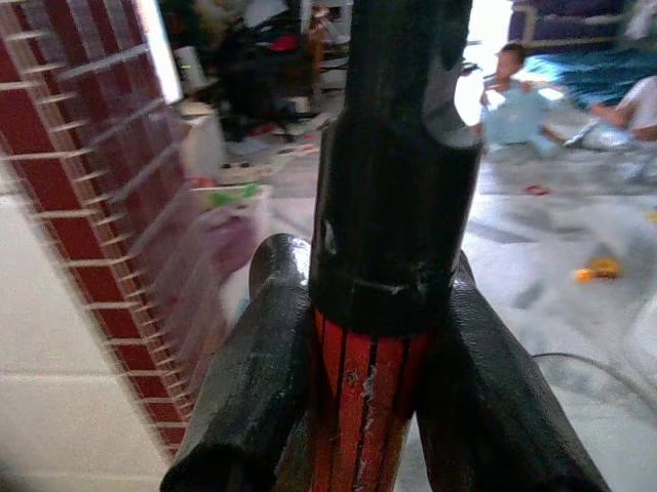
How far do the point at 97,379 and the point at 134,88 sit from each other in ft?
1.051

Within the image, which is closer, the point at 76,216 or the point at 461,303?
the point at 461,303

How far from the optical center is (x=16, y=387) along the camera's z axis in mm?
498

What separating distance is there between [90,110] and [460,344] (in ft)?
1.080

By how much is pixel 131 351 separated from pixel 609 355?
107.9 centimetres

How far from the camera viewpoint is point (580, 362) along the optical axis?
3.322 feet

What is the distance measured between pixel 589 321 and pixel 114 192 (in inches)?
46.82

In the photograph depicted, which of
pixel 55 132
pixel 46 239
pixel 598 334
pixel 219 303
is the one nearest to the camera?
pixel 55 132

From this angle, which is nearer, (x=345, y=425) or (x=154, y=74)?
(x=345, y=425)

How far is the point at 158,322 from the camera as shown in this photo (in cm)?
39.9

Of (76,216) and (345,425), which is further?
(76,216)

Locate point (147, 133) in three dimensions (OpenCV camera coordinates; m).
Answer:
(-0.174, -0.106, 0.393)

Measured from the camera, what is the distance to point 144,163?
0.385 meters

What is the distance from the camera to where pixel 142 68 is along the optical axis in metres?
0.390

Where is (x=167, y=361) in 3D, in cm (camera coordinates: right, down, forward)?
(-16.8, 11.8, 42.9)

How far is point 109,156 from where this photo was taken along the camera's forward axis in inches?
12.80

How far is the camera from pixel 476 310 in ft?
0.219

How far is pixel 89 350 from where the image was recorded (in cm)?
43.4

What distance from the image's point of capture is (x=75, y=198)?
1.002 ft

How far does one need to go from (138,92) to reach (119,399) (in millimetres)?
351

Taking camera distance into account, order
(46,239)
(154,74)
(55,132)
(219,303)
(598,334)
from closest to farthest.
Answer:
(55,132), (46,239), (154,74), (219,303), (598,334)

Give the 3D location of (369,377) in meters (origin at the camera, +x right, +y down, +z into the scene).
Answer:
(0.006, 0.020, 0.064)

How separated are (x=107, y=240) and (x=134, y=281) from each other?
47mm
